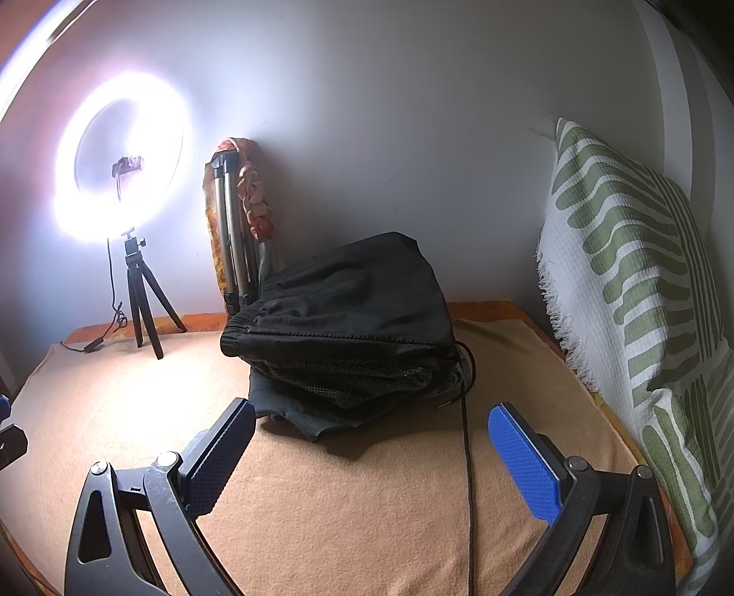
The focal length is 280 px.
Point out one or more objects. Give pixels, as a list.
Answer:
- black cable (466, 449)
- green-striped white pillow (633, 275)

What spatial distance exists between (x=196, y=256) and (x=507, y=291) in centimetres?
64.1

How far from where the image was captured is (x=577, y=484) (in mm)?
51

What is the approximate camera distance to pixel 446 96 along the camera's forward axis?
1.164 ft

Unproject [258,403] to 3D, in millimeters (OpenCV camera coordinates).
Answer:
(-119, 91, 278)

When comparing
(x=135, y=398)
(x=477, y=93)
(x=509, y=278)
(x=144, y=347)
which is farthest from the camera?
(x=509, y=278)

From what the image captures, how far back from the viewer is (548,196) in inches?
16.34

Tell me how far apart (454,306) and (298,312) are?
342 mm

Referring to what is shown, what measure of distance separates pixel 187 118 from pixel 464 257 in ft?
1.922

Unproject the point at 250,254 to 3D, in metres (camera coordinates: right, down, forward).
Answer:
(-0.189, -0.102, 0.412)

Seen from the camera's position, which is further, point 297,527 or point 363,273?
point 363,273

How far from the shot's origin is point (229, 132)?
1.162 ft

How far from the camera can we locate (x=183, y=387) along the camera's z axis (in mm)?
333

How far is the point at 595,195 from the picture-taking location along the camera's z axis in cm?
33.5

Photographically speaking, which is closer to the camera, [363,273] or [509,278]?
[363,273]

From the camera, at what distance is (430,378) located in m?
0.265

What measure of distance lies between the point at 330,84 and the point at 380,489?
1.823 feet

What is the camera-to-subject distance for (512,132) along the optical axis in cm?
38.8
